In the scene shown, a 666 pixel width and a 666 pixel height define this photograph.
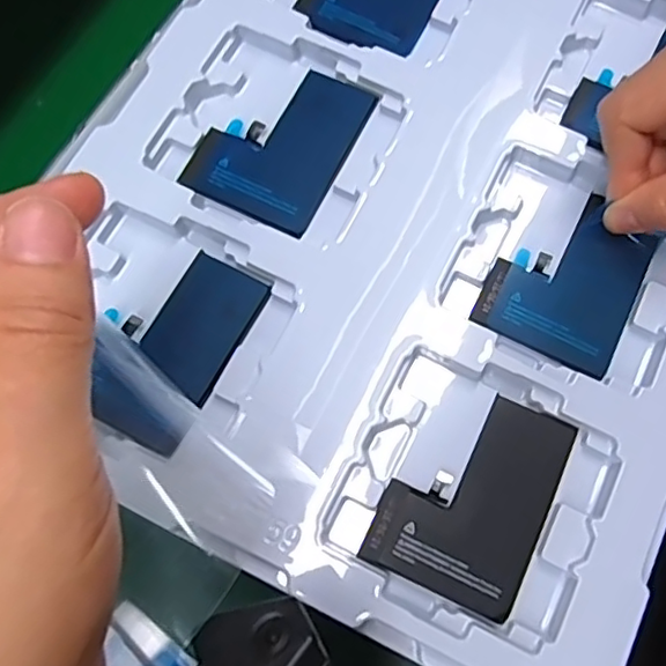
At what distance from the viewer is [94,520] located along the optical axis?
0.405 feet

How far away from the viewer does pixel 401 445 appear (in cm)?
26.2

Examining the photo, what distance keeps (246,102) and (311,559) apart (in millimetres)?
197

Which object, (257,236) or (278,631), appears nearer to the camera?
(278,631)

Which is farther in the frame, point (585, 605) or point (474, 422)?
point (474, 422)

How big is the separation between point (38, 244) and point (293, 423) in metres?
0.14

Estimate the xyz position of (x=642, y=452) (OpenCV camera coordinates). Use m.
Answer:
(0.117, 0.046, 0.241)

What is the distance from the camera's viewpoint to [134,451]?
0.26m

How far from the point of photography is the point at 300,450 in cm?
25.9

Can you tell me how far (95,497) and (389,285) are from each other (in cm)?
16.3

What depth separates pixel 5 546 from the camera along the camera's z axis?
4.40 inches

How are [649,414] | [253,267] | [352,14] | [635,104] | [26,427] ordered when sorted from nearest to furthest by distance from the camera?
[26,427] < [635,104] < [649,414] < [253,267] < [352,14]

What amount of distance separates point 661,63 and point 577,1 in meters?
0.10

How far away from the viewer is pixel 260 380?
0.867 ft

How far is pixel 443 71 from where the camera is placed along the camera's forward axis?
29.0cm

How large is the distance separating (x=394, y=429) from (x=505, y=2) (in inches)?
8.10

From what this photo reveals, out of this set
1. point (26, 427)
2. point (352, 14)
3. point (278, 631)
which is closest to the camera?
point (26, 427)

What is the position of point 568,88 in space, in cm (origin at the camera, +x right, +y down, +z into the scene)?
(10.9, -11.4, 28.9)

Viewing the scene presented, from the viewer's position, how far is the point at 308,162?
0.955 feet

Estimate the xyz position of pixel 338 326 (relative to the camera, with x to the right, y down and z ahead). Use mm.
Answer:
(3, -3, 266)

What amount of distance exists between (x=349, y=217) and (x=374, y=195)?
0.01 meters

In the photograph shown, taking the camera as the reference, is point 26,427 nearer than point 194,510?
Yes

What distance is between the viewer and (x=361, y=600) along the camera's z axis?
9.42 inches
